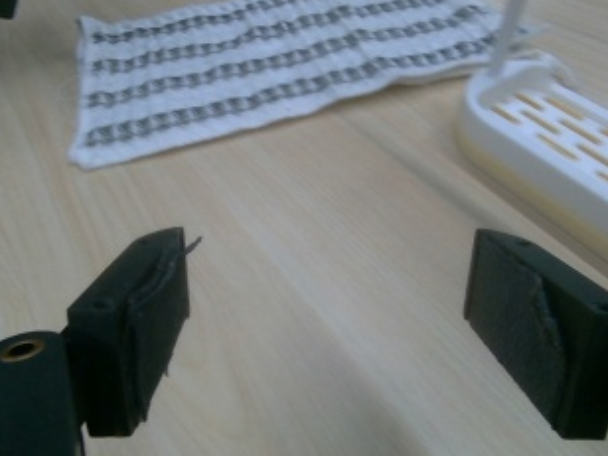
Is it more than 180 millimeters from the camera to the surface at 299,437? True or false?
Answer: false
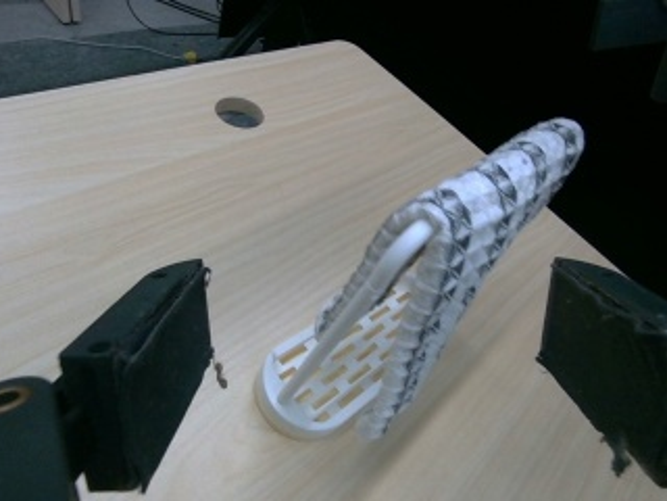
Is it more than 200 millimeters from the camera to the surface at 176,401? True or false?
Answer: false
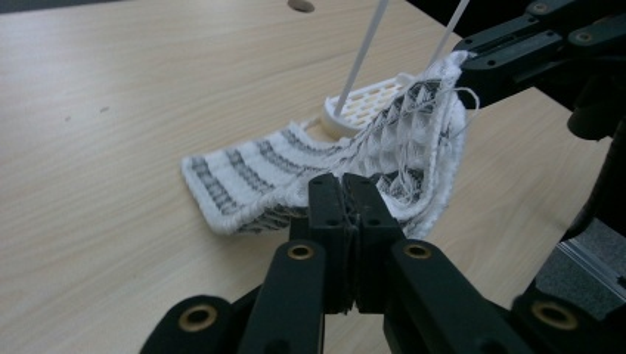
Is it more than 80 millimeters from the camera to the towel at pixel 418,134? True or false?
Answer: true
